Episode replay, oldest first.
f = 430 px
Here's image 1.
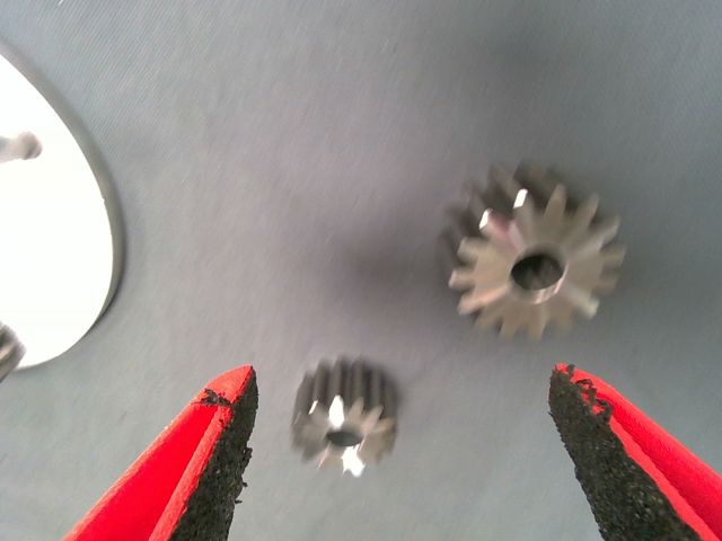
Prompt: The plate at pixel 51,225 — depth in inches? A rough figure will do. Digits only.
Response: 6

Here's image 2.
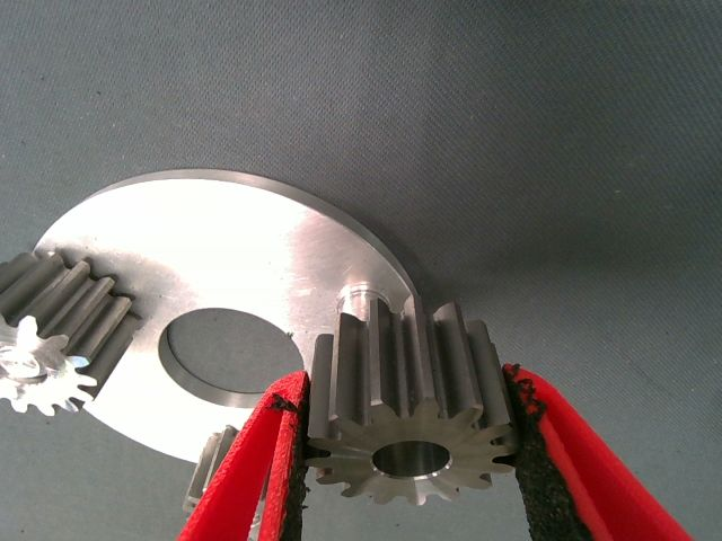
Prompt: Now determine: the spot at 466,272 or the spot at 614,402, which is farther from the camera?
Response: spot at 614,402

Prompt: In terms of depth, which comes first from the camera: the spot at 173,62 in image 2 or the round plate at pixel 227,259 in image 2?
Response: spot at 173,62 in image 2

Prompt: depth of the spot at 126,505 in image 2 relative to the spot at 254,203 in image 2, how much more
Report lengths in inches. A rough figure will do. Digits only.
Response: 4

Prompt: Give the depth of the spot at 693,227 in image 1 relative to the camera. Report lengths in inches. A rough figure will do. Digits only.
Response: 6

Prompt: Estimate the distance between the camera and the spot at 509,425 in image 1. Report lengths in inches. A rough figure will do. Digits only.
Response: 8

